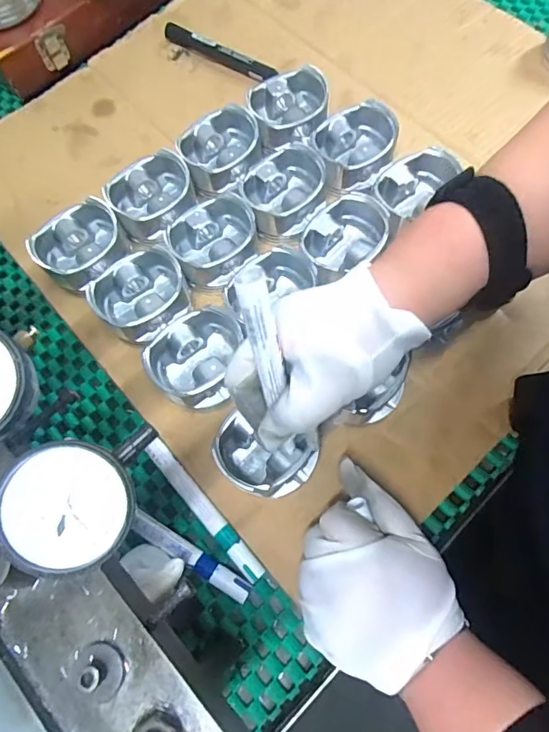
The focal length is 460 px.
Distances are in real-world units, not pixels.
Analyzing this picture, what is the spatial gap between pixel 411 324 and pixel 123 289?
259 mm

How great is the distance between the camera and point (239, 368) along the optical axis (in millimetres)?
260

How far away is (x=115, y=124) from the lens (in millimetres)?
498

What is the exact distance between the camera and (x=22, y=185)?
1.566ft

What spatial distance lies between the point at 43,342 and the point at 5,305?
2.41 inches

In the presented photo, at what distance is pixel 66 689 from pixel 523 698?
9.30 inches

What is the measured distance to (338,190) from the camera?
42.5cm

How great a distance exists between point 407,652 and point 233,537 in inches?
5.36

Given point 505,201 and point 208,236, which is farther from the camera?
point 208,236

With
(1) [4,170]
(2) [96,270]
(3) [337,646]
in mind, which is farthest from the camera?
(1) [4,170]

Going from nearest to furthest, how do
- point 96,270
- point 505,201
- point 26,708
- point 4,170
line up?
point 26,708 < point 505,201 < point 96,270 < point 4,170

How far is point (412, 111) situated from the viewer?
46.5 cm

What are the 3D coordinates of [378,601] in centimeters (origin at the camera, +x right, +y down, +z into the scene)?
(6.3, 14.2, 28.0)

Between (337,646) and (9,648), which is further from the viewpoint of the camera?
(337,646)

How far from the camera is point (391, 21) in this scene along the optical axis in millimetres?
522

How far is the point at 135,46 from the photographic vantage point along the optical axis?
20.95 inches

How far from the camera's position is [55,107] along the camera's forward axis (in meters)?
0.513

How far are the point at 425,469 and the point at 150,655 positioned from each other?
0.232 meters

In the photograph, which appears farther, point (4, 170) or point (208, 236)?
point (4, 170)

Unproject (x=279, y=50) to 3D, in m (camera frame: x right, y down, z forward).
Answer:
(0.005, -0.345, 0.506)

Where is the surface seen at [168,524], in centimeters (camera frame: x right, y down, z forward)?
(-8.3, 12.4, 36.3)

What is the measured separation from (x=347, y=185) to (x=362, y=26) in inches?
9.29

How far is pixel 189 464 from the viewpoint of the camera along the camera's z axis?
0.369 meters
